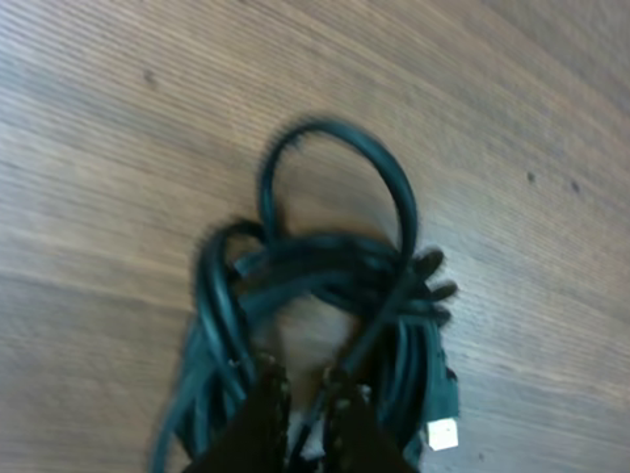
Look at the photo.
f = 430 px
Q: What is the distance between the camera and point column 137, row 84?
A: Approx. 132 mm
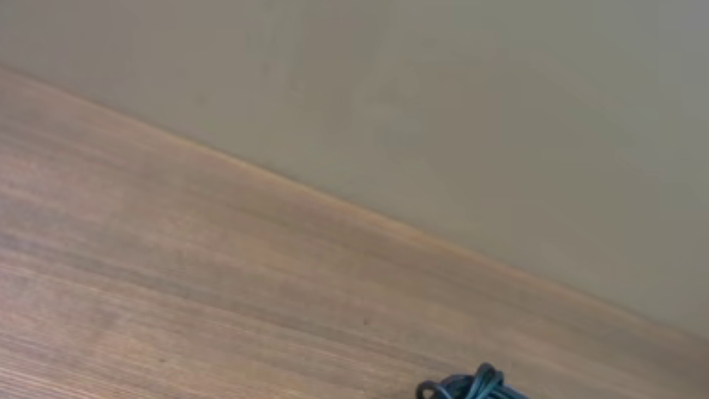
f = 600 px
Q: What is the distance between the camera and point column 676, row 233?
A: Approx. 633 mm
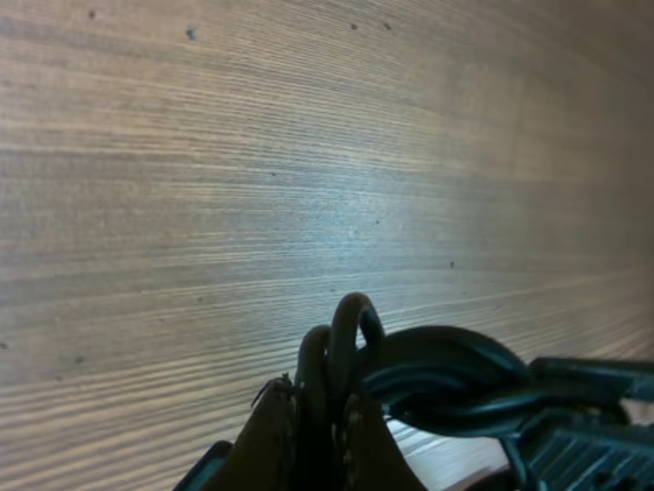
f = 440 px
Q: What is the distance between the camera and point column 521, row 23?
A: Approx. 419 mm
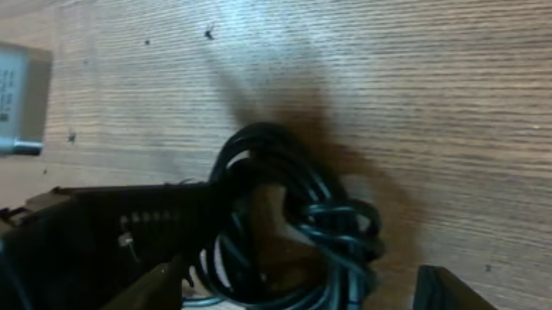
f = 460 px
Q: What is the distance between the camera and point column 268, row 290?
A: Approx. 256 mm
